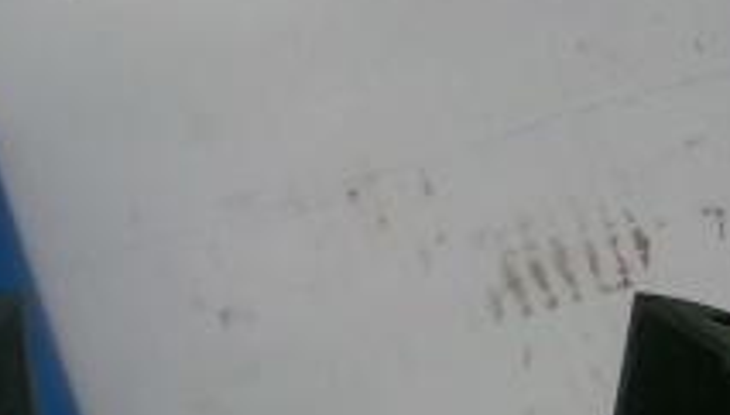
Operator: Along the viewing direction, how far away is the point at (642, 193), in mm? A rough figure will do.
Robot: 340 mm
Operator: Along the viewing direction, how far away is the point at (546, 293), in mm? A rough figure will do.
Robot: 335 mm
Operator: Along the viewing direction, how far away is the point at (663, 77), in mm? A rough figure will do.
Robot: 340 mm
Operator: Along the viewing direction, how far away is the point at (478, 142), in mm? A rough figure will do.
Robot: 331 mm
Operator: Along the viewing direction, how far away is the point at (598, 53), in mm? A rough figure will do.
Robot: 337 mm
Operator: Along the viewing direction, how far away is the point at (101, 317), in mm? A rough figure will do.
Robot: 312 mm
